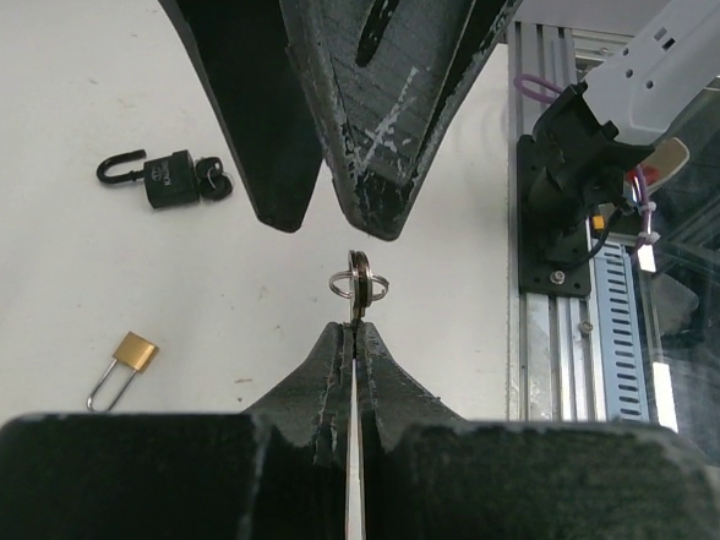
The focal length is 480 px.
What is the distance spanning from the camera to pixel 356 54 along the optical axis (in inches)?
3.64

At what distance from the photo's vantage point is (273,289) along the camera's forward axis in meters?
0.461

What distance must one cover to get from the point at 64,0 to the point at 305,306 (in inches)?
21.54

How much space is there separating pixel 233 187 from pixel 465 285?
263 millimetres

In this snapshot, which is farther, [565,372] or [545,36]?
[545,36]

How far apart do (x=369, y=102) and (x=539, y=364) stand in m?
0.405

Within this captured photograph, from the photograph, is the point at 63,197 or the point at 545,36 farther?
the point at 545,36

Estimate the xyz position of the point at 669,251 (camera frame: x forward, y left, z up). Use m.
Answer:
(0.507, -0.327, 0.019)

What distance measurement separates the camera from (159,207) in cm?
48.6

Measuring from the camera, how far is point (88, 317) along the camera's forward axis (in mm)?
438

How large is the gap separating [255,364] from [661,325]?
392 millimetres

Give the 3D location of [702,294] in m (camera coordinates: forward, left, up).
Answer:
(0.486, -0.348, -0.025)

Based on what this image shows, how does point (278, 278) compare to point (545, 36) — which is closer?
point (278, 278)

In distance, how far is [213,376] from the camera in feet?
1.381

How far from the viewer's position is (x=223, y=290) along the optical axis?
458 millimetres

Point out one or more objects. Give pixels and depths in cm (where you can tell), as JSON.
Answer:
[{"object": "black padlock", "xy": [173, 179], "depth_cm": 48.0}, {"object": "key", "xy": [355, 296]}, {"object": "brass padlock", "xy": [137, 350], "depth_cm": 41.5}]

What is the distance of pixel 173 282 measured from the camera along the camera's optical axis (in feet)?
1.505

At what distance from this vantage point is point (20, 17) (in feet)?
2.000
